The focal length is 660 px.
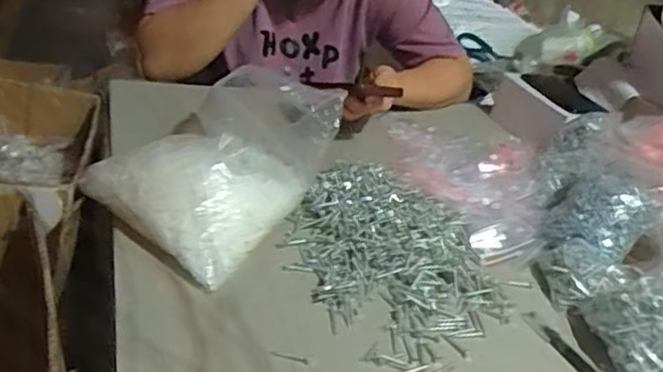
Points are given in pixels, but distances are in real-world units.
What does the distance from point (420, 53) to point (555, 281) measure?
488 millimetres

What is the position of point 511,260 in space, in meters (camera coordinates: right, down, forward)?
(0.198, 0.082, 0.720)

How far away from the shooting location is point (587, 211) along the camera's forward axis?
728 mm

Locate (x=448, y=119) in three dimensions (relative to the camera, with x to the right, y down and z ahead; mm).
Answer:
(180, -103, 1011)

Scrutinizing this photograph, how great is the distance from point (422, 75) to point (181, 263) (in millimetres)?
575

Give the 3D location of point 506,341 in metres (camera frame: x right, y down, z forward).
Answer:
(0.162, 0.144, 0.608)

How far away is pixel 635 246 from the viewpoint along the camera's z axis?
2.489 feet

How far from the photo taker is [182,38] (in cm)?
101.2

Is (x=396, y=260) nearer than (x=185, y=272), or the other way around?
(x=185, y=272)

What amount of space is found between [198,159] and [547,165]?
18.05 inches

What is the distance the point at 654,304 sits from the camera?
58.4cm

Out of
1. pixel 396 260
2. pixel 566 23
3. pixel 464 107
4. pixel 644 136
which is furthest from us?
pixel 566 23

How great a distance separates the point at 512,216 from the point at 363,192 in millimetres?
187

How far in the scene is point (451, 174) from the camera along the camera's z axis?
2.773 feet

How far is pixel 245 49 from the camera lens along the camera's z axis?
3.380 ft

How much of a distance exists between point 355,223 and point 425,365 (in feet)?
0.587

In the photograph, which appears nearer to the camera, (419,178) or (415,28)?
(419,178)

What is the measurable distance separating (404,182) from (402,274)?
171mm

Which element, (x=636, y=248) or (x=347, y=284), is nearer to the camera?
(x=347, y=284)

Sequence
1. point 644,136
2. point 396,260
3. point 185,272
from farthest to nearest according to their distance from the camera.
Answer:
1. point 644,136
2. point 396,260
3. point 185,272

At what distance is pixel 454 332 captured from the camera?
602 millimetres

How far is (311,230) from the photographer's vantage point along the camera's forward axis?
2.232 ft

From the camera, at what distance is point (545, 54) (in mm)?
1223
